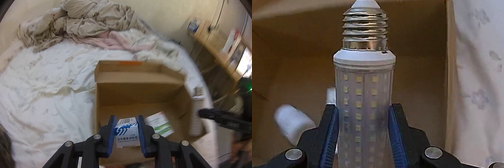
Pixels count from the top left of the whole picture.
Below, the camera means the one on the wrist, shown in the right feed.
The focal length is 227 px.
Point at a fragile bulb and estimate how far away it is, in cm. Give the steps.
Pixel: (364, 100)
Endpoints: (335, 100), (391, 100)
Apparent span = 391 - 335 = 56 px
Actual span ≈ 3.0 cm
Depth = focal length × actual span / apparent span = 227 × 3.0 / 56 = 12.2 cm
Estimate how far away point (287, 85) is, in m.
0.33
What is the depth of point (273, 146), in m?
0.28
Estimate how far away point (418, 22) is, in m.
0.23
